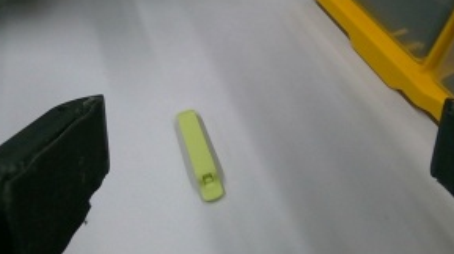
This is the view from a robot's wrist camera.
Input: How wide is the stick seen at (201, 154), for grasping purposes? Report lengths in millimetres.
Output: 16 mm
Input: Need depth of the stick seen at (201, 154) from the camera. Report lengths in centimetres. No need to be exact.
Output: 22 cm
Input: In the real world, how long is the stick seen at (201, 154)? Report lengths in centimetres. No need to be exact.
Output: 6 cm
